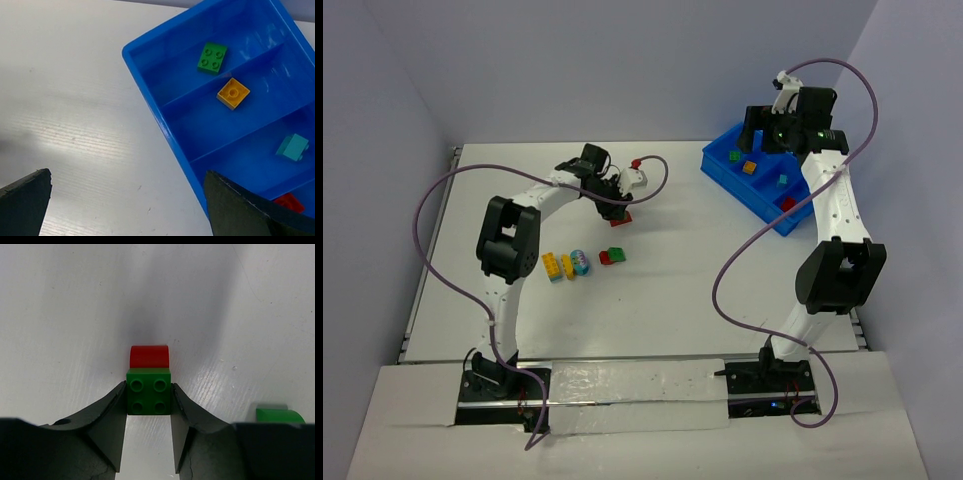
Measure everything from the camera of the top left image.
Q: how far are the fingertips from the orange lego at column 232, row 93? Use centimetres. Roughly 28.8 cm.
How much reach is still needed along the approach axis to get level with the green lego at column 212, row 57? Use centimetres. Roughly 26.4 cm.
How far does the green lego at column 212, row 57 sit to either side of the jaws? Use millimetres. 114 mm right.
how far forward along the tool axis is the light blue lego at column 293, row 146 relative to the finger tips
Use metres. Roughly 0.135 m.
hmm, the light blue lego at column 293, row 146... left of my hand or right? Right.
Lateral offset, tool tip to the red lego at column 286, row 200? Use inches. 8.0 in right.
